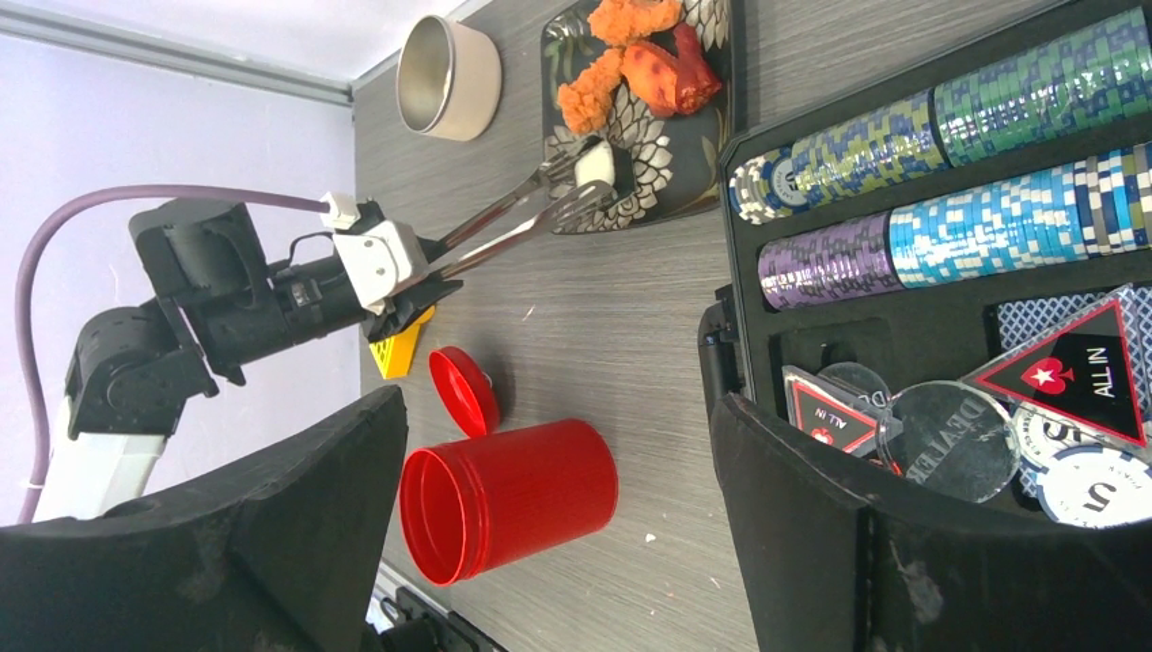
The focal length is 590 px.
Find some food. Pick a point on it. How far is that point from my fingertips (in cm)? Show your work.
Where the fingertips would meet: at (556, 404), depth ≈ 14.9 cm
Food: at (582, 95), depth ≈ 46.7 cm
Ahead = object depth - fingertip depth = 46.7 - 14.9 = 31.8 cm
Right of the fingertips ≈ 1.4 cm
Down from the fingertips ≈ -20.7 cm
Straight-line distance = sqrt(ahead^2 + right^2 + down^2) = sqrt(31.8^2 + 1.4^2 + (-20.7)^2) = 38.0 cm
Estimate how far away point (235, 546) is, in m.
0.07
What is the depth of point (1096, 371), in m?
0.23
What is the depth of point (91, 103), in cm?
74.5
